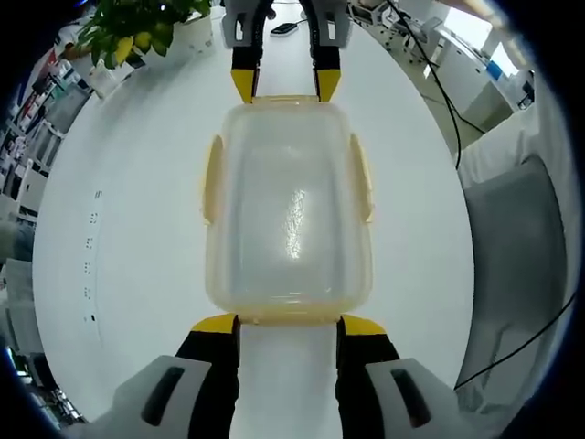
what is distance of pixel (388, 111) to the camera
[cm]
I'd estimate 23.8 cm.
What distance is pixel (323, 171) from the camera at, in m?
Estimated at 0.193 m.
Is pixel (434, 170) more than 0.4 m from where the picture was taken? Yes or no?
no
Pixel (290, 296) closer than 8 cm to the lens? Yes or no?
no
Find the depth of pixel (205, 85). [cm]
Around 25.7 cm.
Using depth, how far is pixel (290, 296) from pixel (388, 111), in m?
It's about 0.303 m.
